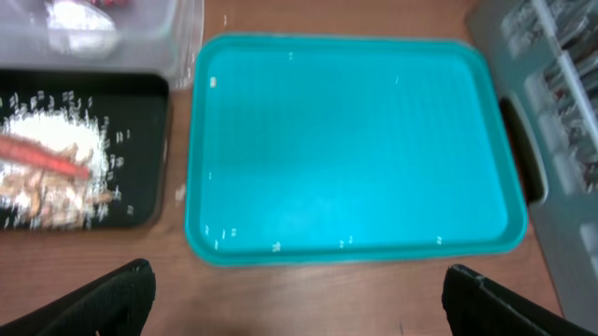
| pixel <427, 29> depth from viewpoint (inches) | 18.6 |
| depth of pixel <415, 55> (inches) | 17.7 |
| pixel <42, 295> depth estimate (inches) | 12.2 |
